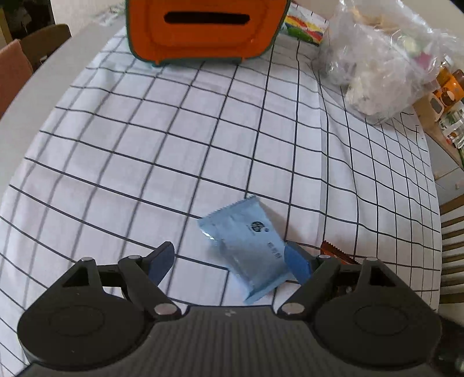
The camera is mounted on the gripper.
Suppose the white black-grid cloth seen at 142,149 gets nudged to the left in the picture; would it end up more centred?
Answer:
No
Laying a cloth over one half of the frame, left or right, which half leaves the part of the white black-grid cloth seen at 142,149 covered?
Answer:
Left
